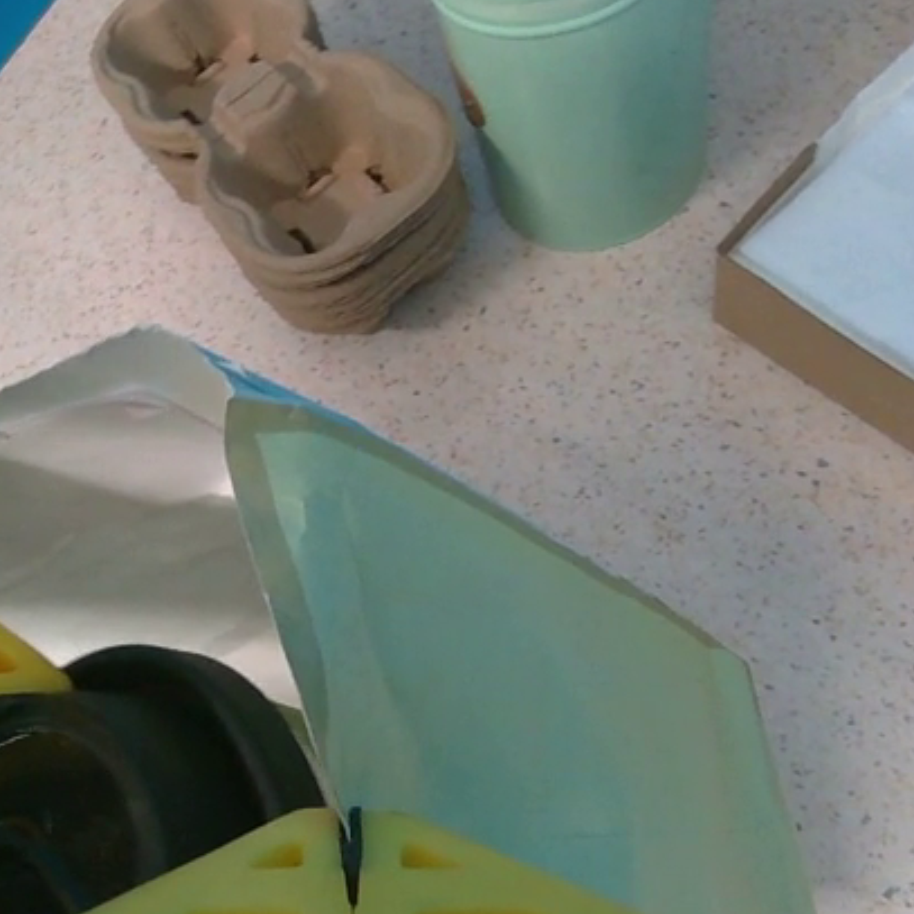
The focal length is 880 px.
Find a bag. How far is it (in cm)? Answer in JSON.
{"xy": [441, 733], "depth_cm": 11.4}
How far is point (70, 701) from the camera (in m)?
0.127
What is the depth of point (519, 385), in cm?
41.9
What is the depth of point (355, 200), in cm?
41.7
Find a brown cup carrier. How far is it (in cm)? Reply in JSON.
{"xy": [311, 151], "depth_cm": 41.9}
